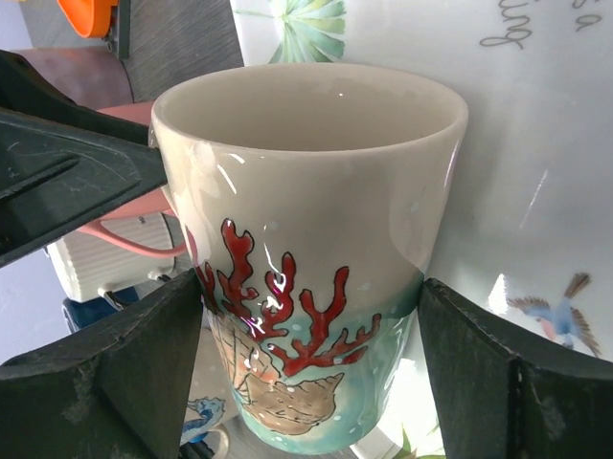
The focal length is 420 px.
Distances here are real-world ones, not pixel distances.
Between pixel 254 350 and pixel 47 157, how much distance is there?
11.5cm

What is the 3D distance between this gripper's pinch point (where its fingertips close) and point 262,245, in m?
0.050

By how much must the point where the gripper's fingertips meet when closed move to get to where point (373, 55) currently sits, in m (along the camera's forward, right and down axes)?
(0.013, 0.024, -0.088)

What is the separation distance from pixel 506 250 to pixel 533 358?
3.01 inches

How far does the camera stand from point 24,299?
74.6cm

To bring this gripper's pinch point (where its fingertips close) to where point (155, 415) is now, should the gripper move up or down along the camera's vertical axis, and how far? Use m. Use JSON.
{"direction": "down", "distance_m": 0.024}

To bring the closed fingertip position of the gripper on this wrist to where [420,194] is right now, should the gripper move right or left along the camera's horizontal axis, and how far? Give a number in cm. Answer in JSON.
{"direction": "right", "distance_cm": 2.6}

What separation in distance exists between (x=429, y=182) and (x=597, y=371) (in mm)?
56

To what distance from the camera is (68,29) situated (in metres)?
0.487

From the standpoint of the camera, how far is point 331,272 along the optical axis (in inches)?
4.18

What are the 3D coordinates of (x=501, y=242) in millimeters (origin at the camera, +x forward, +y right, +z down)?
(142, 68, 5)

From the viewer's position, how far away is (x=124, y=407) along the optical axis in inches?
3.22

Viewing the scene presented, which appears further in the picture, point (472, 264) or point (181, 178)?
point (472, 264)

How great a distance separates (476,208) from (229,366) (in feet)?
0.341

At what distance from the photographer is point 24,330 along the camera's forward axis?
2.462 ft

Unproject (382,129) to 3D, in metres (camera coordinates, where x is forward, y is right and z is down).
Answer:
(0.157, 0.029, -0.038)

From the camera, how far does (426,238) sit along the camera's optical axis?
0.394 feet

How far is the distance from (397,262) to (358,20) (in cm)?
10.4

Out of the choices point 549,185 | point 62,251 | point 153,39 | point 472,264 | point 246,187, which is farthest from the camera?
point 62,251

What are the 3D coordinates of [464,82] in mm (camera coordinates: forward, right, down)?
(136, 53, -49)

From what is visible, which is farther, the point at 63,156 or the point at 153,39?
the point at 153,39

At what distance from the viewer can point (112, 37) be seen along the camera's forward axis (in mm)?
365

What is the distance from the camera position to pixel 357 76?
0.158m

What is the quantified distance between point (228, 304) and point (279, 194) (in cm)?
4.4

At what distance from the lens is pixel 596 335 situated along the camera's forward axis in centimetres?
12.6

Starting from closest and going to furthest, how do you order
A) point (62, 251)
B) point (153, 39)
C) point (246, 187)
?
point (246, 187), point (153, 39), point (62, 251)

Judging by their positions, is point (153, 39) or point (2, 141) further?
point (153, 39)
